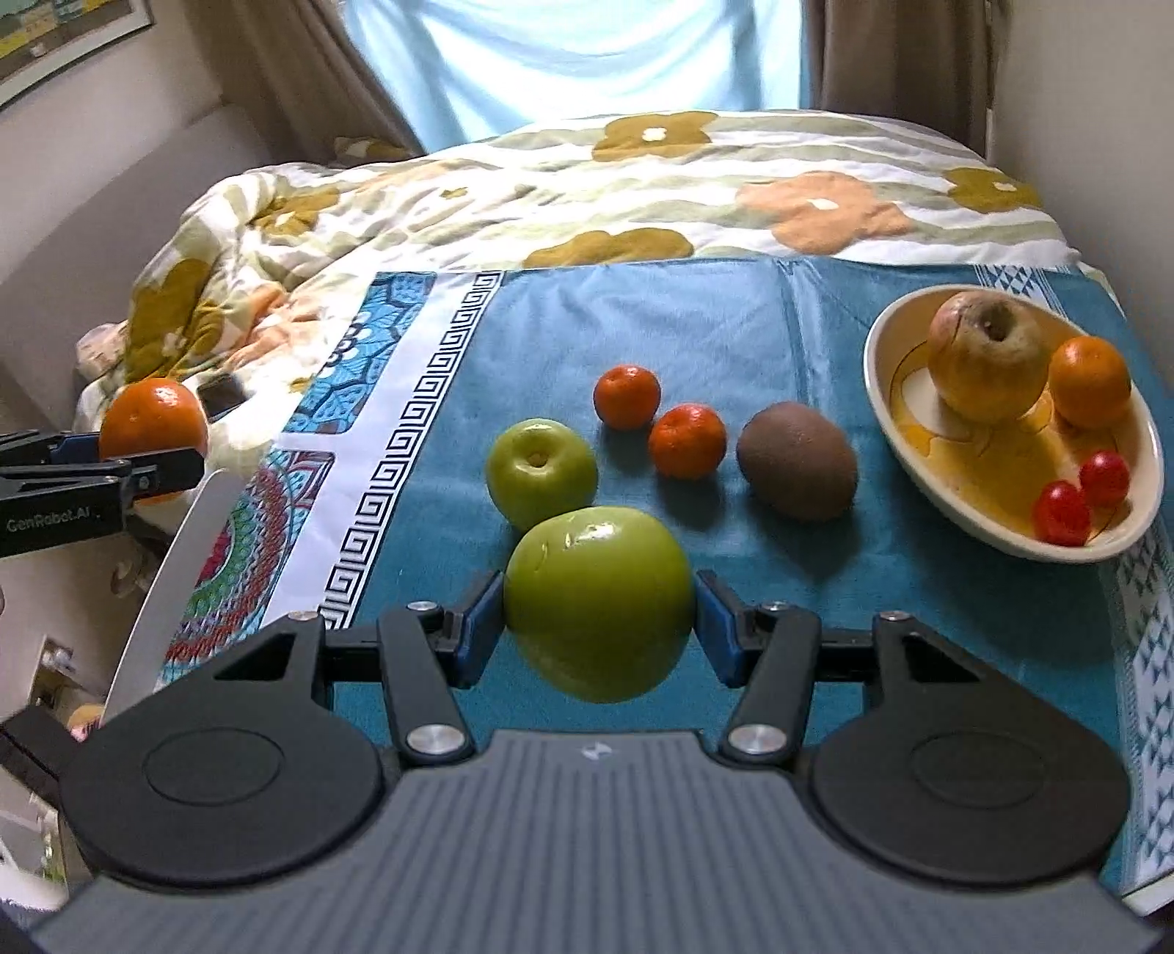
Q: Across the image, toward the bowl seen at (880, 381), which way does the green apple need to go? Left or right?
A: right
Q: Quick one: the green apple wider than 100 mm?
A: no
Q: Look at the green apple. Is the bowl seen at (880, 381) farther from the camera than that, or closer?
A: farther
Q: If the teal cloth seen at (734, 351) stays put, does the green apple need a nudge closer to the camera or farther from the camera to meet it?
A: farther
